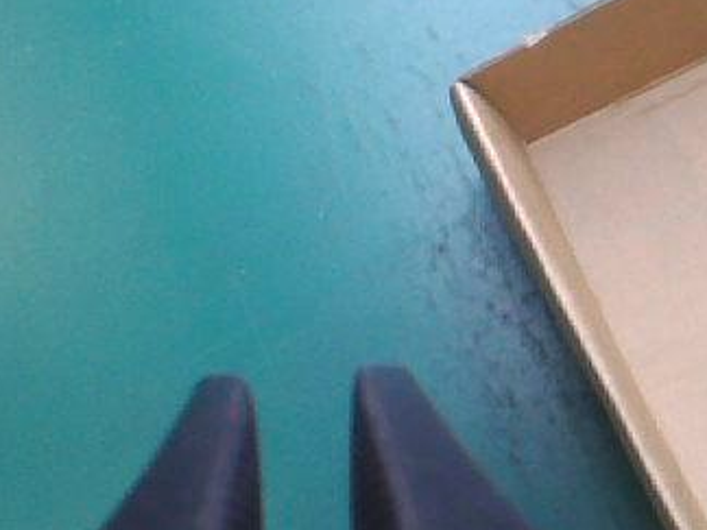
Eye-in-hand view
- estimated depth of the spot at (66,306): 16in
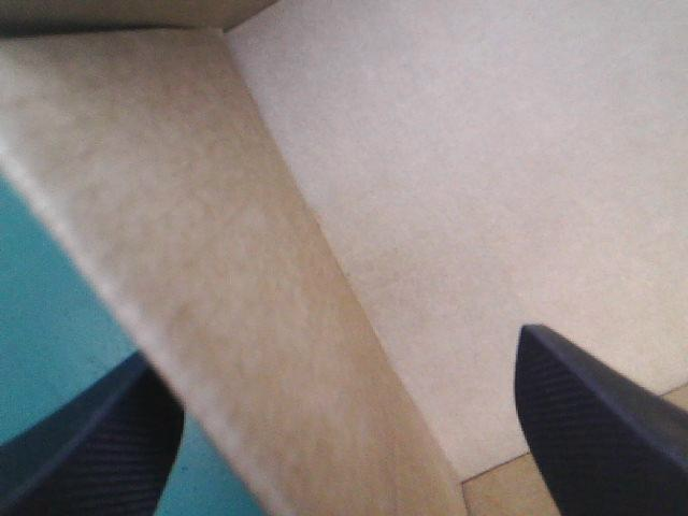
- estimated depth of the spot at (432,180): 7in
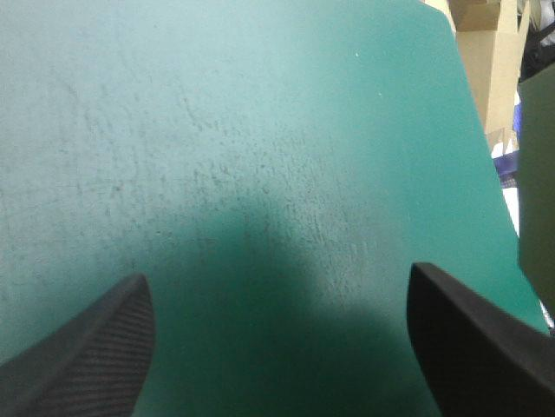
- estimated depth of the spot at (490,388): 3in
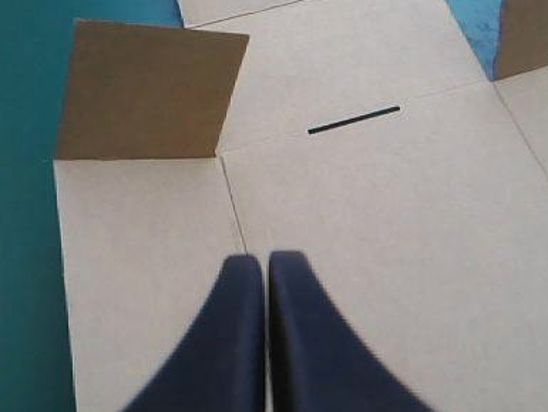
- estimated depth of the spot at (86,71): 14in
